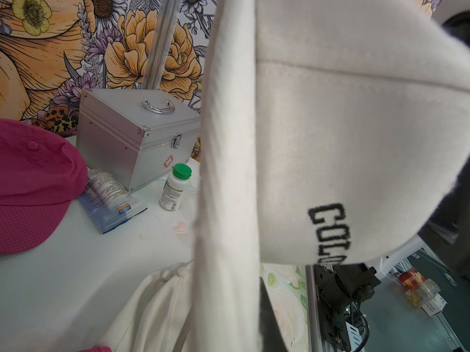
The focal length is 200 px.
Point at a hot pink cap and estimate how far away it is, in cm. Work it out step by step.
Position in the image: (27, 168)
Opposite edges: (27, 124), (27, 249)
Span in the image = 249 - 124 = 125 px
Physical span ~ 21.1 cm
Distance from the camera = focal length * physical span / span in the image = 200 * 21.1 / 125 = 33.8 cm
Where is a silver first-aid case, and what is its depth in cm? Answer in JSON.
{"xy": [131, 140], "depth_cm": 41.1}
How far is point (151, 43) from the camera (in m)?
0.648
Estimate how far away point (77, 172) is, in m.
0.371
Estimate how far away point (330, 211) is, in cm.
7.8
